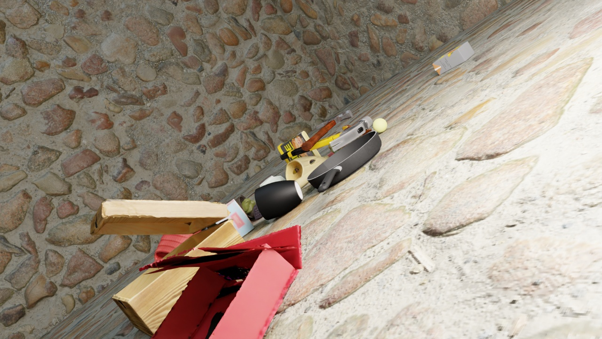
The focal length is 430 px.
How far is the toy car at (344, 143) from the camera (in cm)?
130.3
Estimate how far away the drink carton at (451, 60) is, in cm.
148.8
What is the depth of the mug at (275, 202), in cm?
106.8
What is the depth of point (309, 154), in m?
1.443
